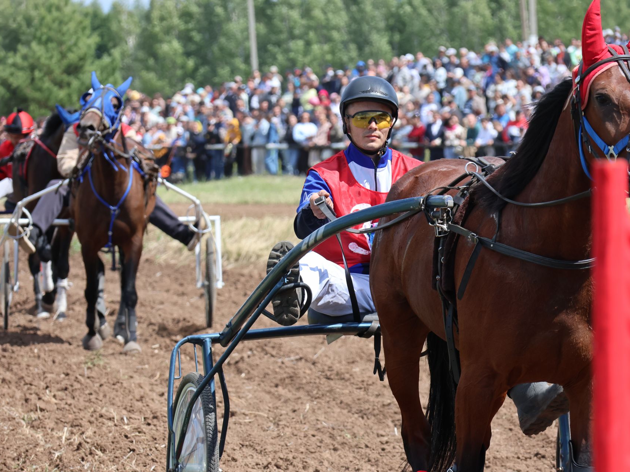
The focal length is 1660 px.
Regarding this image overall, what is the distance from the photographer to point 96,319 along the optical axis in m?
16.4

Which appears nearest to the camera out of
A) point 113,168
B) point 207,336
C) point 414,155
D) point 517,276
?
point 517,276

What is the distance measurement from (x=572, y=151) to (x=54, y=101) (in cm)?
7016

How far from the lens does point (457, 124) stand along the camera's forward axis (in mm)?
28484

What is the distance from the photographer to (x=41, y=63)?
74239mm

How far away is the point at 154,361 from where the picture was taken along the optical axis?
13.5 m

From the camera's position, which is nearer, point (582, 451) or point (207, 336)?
point (582, 451)

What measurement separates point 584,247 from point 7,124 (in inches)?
609

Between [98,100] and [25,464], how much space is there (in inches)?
250

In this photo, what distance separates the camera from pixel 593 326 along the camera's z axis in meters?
5.25

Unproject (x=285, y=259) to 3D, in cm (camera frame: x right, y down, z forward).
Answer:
(-12, 10, 693)

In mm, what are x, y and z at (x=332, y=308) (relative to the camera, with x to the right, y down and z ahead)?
(86, 363, 8290)

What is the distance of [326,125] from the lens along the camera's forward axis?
3294cm

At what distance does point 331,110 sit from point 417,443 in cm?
2698

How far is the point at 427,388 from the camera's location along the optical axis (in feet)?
38.8

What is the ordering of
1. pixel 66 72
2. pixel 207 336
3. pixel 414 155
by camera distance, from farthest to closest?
1. pixel 66 72
2. pixel 414 155
3. pixel 207 336

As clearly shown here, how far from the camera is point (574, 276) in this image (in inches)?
208

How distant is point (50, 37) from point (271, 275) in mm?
71086

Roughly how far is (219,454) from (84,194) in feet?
26.0

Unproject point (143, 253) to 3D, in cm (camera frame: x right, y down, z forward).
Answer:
(-249, 25, 2414)

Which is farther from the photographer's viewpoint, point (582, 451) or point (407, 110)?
point (407, 110)

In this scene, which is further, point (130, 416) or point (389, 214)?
point (130, 416)

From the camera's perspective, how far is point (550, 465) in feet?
29.5
